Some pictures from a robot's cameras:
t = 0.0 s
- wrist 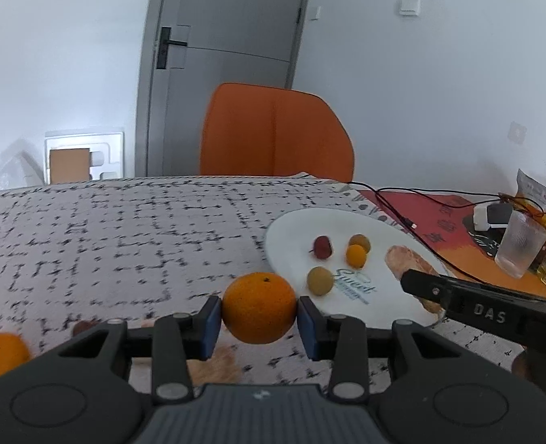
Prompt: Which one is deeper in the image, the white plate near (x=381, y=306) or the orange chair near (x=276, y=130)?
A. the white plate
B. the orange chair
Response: B

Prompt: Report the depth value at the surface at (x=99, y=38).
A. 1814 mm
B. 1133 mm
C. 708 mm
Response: B

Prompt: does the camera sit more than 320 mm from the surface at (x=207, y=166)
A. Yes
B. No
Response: A

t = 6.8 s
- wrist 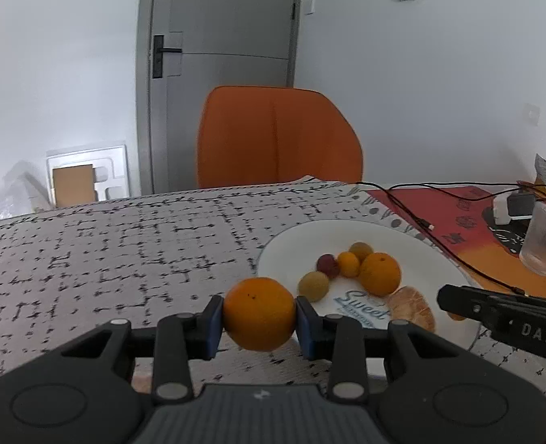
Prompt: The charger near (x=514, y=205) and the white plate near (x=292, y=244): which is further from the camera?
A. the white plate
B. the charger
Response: B

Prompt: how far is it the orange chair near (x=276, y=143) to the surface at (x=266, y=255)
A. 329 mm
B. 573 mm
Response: B

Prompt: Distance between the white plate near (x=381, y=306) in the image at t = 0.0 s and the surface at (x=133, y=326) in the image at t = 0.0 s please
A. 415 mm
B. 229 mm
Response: B

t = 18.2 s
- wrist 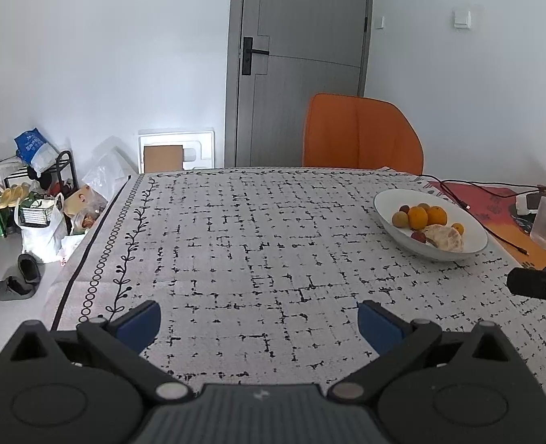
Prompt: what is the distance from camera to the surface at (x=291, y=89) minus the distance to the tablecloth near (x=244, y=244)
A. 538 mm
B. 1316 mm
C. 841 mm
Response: B

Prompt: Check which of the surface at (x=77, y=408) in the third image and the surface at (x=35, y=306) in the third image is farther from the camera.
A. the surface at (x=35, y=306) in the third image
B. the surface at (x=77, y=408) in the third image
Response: A

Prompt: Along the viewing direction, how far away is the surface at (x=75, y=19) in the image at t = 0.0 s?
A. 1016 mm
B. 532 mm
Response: A

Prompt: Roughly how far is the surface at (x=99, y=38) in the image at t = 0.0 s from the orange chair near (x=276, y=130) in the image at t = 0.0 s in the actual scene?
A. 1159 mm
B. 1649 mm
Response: A

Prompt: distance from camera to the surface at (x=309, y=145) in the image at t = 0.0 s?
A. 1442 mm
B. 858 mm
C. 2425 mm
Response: B

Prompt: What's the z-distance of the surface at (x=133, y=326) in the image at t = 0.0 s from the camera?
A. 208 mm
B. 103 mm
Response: A

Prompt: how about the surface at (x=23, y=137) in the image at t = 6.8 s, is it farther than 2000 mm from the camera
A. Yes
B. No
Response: B

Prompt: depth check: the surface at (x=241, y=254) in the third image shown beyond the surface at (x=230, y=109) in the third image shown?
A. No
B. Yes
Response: A

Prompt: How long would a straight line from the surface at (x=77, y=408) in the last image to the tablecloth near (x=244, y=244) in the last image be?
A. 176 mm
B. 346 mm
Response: B

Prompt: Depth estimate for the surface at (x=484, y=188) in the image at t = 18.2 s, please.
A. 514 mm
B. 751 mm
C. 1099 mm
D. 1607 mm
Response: B

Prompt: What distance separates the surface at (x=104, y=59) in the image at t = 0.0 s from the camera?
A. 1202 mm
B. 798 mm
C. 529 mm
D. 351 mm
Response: A

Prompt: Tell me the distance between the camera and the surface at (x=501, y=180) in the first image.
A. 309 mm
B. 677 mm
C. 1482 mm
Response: B

